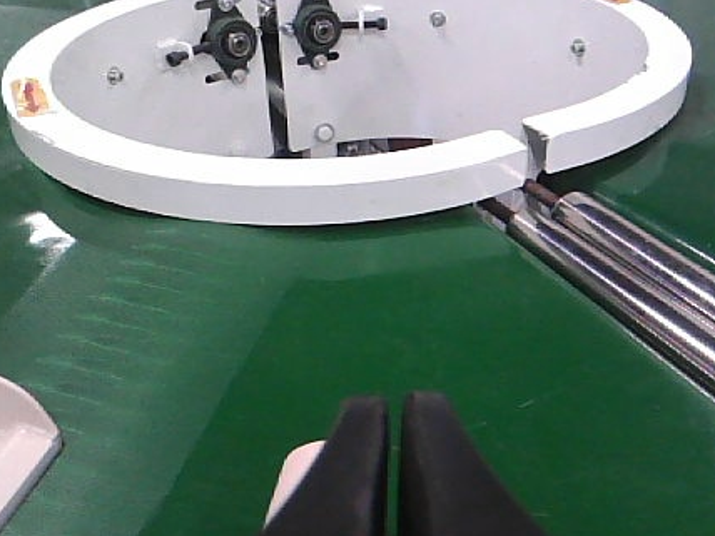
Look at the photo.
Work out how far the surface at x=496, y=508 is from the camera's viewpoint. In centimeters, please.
9.1 cm
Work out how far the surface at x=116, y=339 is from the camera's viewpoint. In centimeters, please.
48.4 cm
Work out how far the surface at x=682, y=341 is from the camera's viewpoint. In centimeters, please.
46.9 cm
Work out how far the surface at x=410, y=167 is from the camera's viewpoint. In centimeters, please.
57.1 cm
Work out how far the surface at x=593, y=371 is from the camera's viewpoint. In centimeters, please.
44.4 cm
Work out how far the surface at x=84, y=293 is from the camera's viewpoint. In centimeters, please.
52.4 cm
